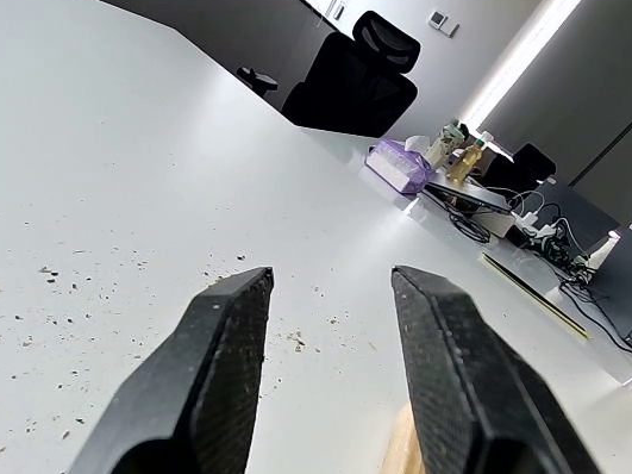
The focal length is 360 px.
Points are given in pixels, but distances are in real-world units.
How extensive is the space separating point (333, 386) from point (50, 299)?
133mm

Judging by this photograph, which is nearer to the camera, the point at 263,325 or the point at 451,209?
the point at 263,325

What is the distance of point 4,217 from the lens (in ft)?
0.53

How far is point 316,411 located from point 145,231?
132 millimetres

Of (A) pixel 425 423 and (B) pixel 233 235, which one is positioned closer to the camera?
(A) pixel 425 423

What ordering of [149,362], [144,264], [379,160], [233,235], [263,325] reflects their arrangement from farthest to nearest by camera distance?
[379,160], [233,235], [144,264], [263,325], [149,362]

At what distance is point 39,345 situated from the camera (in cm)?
12.7

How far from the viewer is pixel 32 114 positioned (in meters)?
0.23

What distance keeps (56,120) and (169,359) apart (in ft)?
0.81

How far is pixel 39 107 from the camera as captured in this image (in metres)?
0.24

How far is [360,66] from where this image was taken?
166.4 cm

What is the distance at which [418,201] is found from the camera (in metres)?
0.70

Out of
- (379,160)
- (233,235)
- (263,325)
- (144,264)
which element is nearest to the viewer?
(263,325)

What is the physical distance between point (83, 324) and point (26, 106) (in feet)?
0.57

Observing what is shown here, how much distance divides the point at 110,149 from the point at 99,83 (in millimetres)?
109

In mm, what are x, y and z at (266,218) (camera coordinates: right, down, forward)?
(-40, -15, 293)

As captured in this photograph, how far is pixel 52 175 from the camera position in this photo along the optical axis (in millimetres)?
199

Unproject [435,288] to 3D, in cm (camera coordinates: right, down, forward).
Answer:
(2.5, 1.1, 7.5)

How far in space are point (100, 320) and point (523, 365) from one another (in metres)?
0.15

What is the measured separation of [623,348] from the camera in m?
0.69

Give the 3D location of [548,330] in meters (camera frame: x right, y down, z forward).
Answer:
(0.326, 0.132, 0.497)

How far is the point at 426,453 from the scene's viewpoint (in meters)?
0.07
